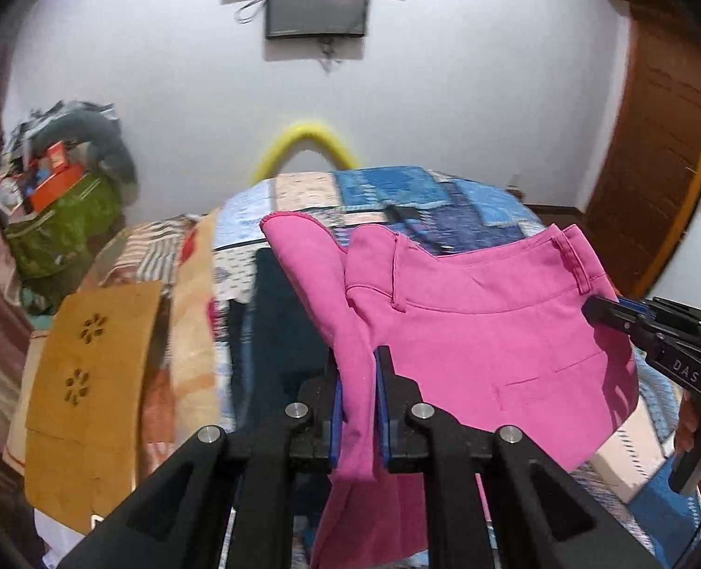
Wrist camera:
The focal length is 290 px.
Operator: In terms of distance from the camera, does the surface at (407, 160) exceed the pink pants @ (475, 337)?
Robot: yep
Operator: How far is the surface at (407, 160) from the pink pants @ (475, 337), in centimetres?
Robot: roughly 138.6 centimetres
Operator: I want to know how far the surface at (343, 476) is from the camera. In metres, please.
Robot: roughly 0.087 metres
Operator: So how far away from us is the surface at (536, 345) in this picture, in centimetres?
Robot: roughly 15.6 centimetres
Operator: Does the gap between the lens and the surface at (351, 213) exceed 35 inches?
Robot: nope
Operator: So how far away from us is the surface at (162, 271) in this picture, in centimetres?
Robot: roughly 56.7 centimetres
